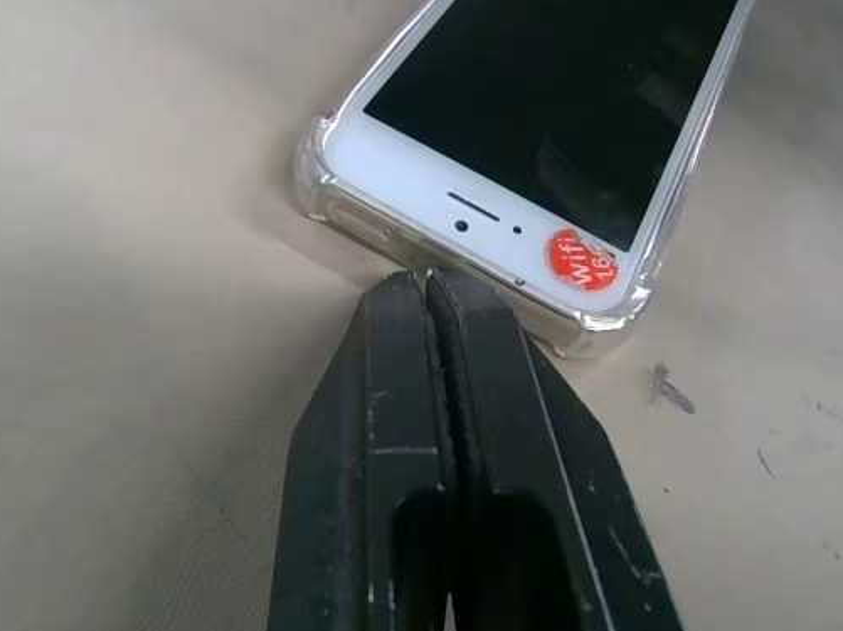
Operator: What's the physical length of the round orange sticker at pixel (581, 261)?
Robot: Based on the photo, the length of the round orange sticker at pixel (581, 261) is estimated at 1.2 cm.
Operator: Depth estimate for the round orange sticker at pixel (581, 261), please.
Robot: The distance from the camera to the round orange sticker at pixel (581, 261) is 10.6 cm.
